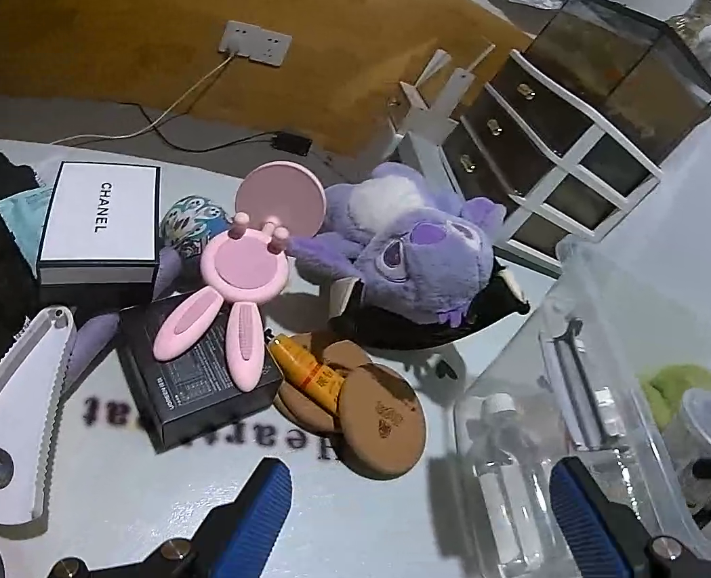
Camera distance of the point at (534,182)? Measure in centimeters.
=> I'd say 58.6 cm.
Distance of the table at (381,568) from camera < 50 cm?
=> yes
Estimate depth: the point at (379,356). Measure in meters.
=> Estimated at 0.410 m.
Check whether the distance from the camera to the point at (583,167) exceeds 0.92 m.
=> no
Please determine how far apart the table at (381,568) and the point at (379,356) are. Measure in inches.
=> About 8.1 in apart.
